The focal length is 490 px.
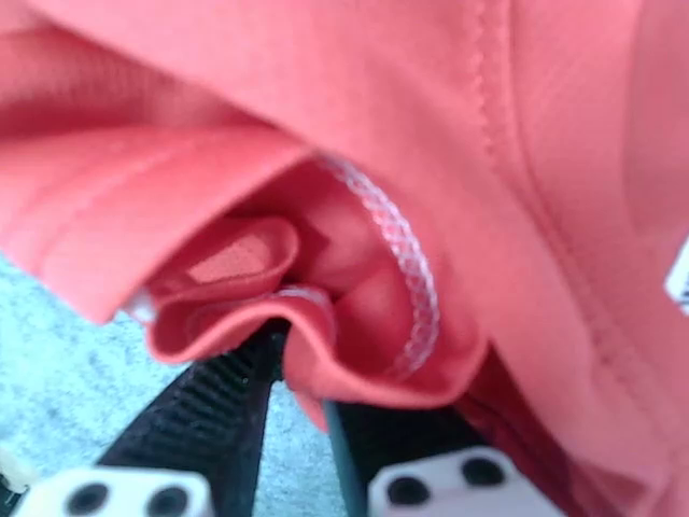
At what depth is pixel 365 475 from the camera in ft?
0.259

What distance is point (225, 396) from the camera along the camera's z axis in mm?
94

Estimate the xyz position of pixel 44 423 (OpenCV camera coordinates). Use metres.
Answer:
(-0.092, 0.054, 0.153)

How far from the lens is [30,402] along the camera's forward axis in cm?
14.9

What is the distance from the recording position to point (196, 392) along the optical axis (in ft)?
0.309

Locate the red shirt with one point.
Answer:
(431, 162)

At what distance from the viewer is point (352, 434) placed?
3.44 inches

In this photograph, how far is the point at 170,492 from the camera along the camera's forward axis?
0.073 meters

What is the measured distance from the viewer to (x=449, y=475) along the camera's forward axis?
7.5 centimetres

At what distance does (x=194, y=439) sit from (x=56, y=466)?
0.360ft

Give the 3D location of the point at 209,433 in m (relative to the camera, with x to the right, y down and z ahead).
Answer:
(-0.022, 0.032, 0.086)

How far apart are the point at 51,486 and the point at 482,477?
2.54 inches

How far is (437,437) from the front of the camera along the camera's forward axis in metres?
0.085
